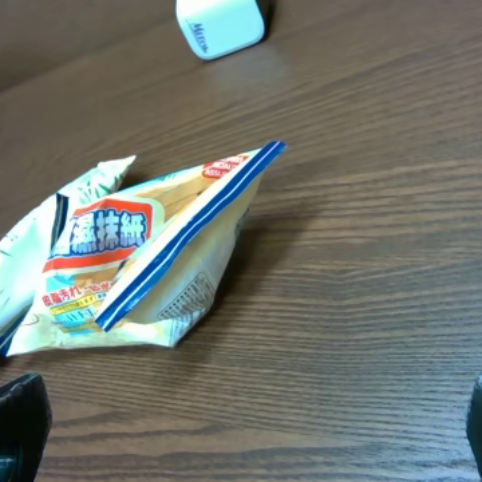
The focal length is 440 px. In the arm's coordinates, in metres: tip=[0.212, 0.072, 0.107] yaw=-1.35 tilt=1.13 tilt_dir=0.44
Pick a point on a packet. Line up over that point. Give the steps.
Packet: pixel (135, 263)
Going straight down, the gripper lands at: (376, 481)
Gap right in the picture: about -0.096 m
Gap up in the picture: about 0.097 m
Picture right, in the arm's axes = (cos(yaw), sin(yaw)) = (cos(-1.35), sin(-1.35)) = (0.219, -0.976)
Picture up, in the arm's axes = (-sin(yaw), cos(yaw)) = (0.976, 0.219)
Move = gap right * picture right + gap up * picture up = -0.096 * (0.219, -0.976) + 0.097 * (0.976, 0.219) = (0.074, 0.115) m
Goal = tip + move = (0.212, 0.072) + (0.074, 0.115) = (0.286, 0.187) m
Length of the move = sqrt(0.074^2 + 0.115^2) = 0.137 m
Already lined up (within 0.02 m)? 0.137 >= 0.02, so no
